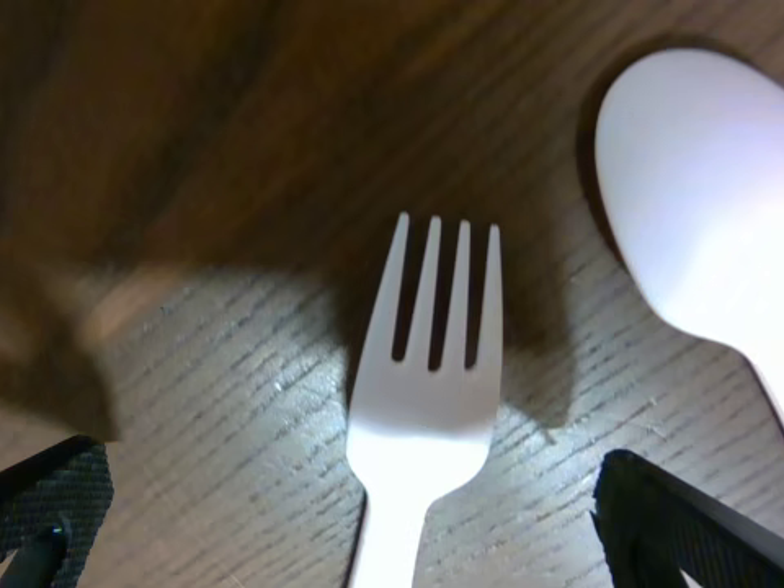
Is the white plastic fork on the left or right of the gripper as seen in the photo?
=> right
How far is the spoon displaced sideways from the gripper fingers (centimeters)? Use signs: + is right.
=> +5.9
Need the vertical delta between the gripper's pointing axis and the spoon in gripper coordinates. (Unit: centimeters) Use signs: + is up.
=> +5.4
